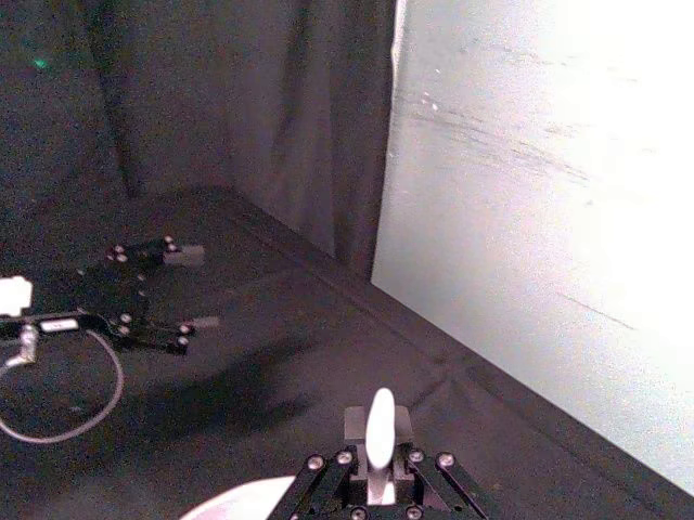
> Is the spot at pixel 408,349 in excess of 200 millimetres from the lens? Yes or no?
Yes.
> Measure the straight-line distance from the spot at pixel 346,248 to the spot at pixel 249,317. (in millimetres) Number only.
482
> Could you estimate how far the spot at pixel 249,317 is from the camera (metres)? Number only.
0.504
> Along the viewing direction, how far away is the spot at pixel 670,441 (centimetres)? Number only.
64.5
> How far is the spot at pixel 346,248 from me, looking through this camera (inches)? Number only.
37.9
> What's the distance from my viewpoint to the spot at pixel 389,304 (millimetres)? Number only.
544
